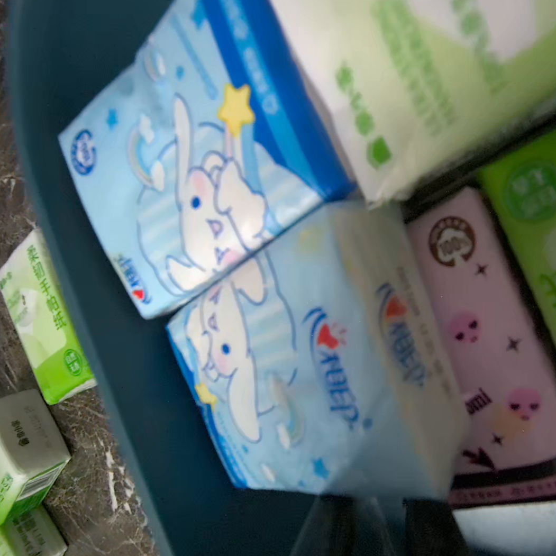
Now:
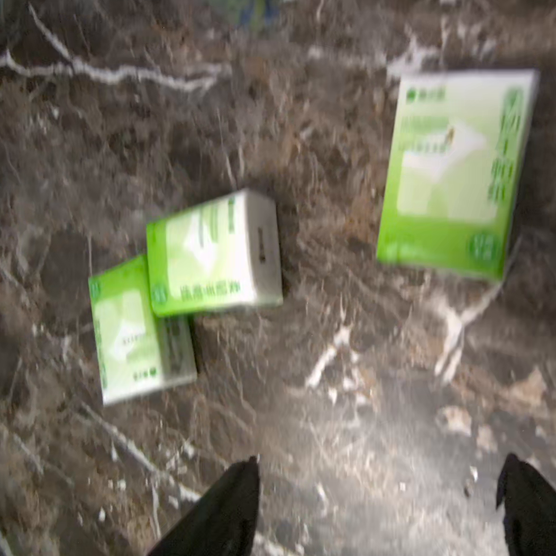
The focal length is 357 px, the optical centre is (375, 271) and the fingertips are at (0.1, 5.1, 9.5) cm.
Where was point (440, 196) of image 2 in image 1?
[40, 343]
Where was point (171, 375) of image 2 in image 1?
out of view
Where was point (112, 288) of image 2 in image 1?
out of view
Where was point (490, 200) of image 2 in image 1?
[58, 329]
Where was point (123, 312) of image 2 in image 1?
out of view
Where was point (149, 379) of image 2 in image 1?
out of view
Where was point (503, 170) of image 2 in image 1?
[53, 305]
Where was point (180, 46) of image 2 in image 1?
out of view
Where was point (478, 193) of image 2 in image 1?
[51, 328]
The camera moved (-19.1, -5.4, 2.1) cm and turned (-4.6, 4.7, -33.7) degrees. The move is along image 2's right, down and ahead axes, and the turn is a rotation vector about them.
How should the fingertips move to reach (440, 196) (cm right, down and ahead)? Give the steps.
In image 1: (40, 343)
Lens distortion: small
Without the rotation = (40, 343) rotated by (4.6, -4.7, 33.7) degrees = (5, 95)
Disparity in x = 5 − 440 = -435 px
Pixels from centre = 5 − 375 = -370 px
Depth = (focal length × move right − pixels from centre × move ahead) ÷ disparity = (357 × (-19.1) − (-370) × 2.1) ÷ (-435) = (-6818.7 − (-777)) ÷ (-435) = -6041.7 ÷ (-435) = 13.9 cm
Right of the camera ≈ 2.6 cm
Down from the camera ≈ -2.7 cm
From the fingertips = (right, down, depth) − fingertips = (2.6, -2.7, 13.9) − (0.1, 5.1, 9.5) = (2.5, -7.8, 4.4) cm
Between the fingers? no
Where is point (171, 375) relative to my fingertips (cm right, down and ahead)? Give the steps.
In image 1: out of view, so can't triangulate
Depth ≈ 20.2 cm
Right of the camera ≈ -11.6 cm
Down from the camera ≈ 5.5 cm
From the fingertips = (right, down, depth) − fingertips = (-11.6, 5.5, 20.2) − (0.1, 5.1, 9.5) = (-11.7, 0.4, 10.7) cm
Between the fingers? no
